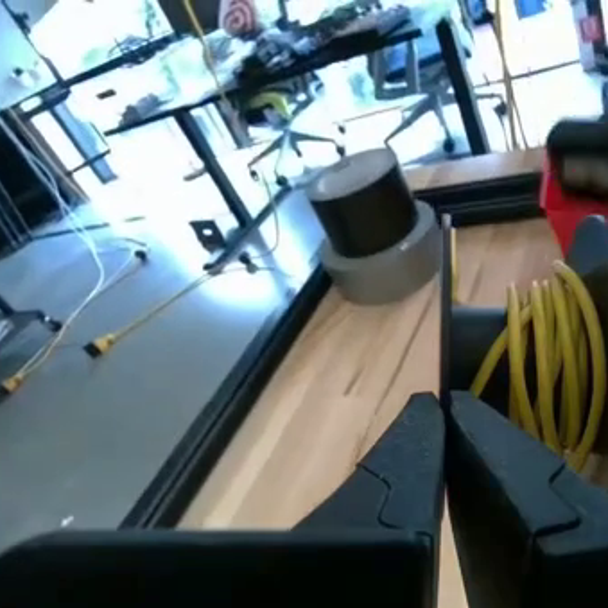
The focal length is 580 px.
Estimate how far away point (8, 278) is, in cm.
408.2
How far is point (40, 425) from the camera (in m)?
2.416
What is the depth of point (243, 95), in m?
2.327
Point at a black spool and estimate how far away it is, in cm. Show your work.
Location: (357, 194)
Edge pixels: (321, 223), (406, 184)
Size in pixels = √((406 − 321)² + (223 − 184)²) = 94 px
True size ≈ 9.8 cm
Distance from the camera = focal length × true size / size in pixels = 580 × 9.8 / 94 = 60.5 cm
